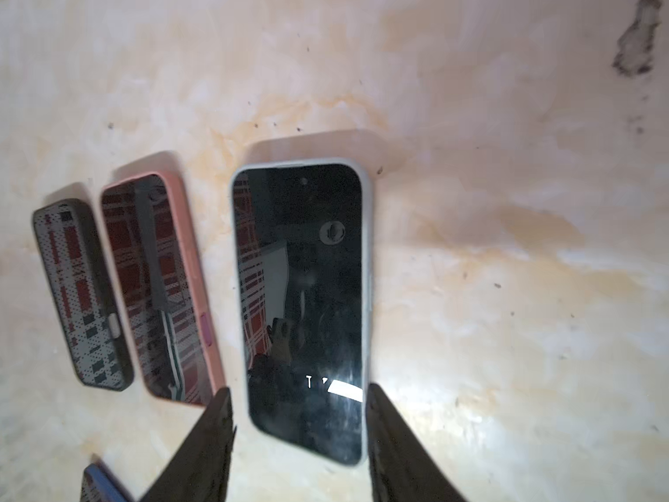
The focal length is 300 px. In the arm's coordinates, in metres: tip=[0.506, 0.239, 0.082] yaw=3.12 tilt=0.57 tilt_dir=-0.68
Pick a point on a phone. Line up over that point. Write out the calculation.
Phone: at (300, 205)
Going straight down, the gripper lands at: (343, 335)
Gap right in the image ≈ -0.021 m
Gap up in the image ≈ 0.060 m
Image right, in the arm's axes = (cos(yaw), sin(yaw)) = (cos(3.12), sin(3.12)) = (-1.000, 0.022)
Image up, in the arm's axes = (-sin(yaw), cos(yaw)) = (-0.022, -1.000)
Move = gap right × image right + gap up × image up = -0.021 × (-1.000, 0.022) + 0.060 × (-0.022, -1.000) = (0.020, -0.060) m
Target = tip + move = (0.506, 0.239) + (0.020, -0.060) = (0.526, 0.179) m
Length of the move = √(0.020² + (-0.060)²) = 0.063 m
Lined up to begin with (within 0.02 m)? 0.063 ≥ 0.02, so no
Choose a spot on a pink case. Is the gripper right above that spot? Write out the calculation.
Pink case: at (183, 225)
Going straight down, the gripper lands at: (343, 335)
Gap right in the image ≈ -0.101 m
Gap up in the image ≈ 0.047 m
Image right, in the arm's axes = (cos(yaw), sin(yaw)) = (cos(3.12), sin(3.12)) = (-1.000, 0.022)
Image up, in the arm's axes = (-sin(yaw), cos(yaw)) = (-0.022, -1.000)
Move = gap right × image right + gap up × image up = -0.101 × (-1.000, 0.022) + 0.047 × (-0.022, -1.000) = (0.100, -0.049) m
Target = tip + move = (0.506, 0.239) + (0.100, -0.049) = (0.606, 0.190) m
Length of the move = √(0.100² + (-0.049)²) = 0.111 m
Lined up (within 0.02 m)? 0.111 ≥ 0.02, so no
